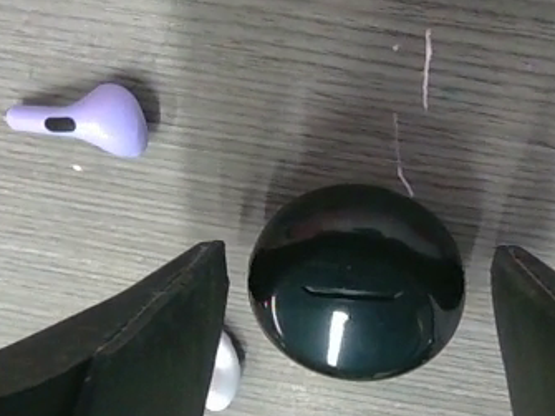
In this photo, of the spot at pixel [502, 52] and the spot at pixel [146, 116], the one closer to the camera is the spot at pixel [502, 52].
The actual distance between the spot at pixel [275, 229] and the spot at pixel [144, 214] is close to 1.6 in.
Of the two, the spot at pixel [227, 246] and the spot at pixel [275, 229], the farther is the spot at pixel [227, 246].
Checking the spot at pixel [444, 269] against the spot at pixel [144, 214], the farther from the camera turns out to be the spot at pixel [144, 214].
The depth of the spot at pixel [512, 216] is 5.6 in.
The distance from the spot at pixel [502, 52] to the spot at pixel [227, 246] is 3.1 in.
